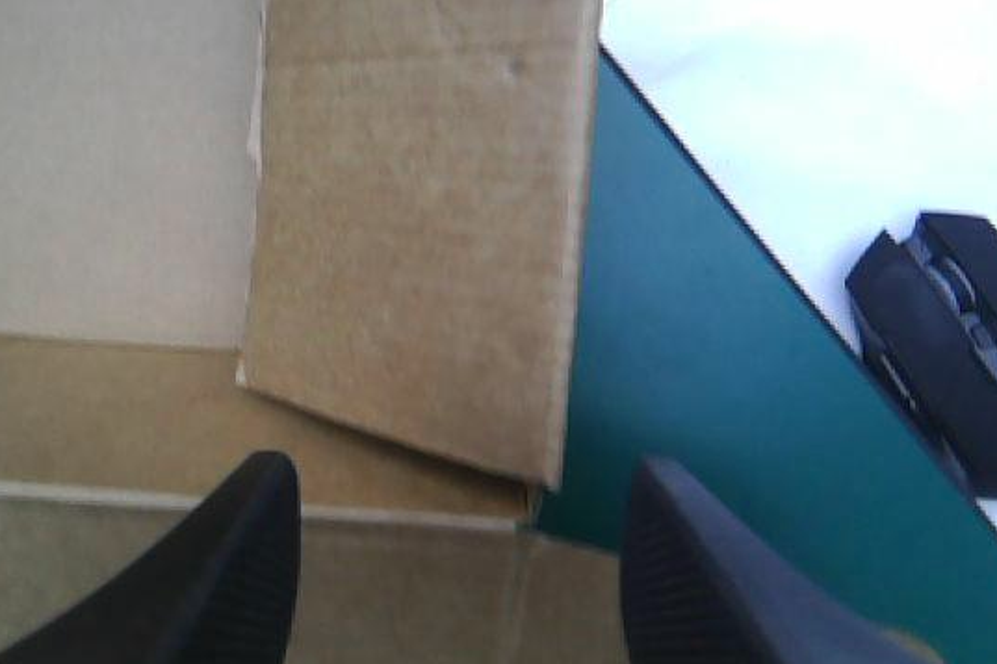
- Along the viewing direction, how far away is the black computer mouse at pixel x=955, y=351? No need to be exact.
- 31 cm
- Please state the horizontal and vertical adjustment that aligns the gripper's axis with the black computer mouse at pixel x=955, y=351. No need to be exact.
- 17 cm to the right; 6 cm down
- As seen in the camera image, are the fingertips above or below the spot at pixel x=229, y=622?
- above
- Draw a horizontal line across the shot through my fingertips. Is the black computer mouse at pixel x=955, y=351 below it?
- no
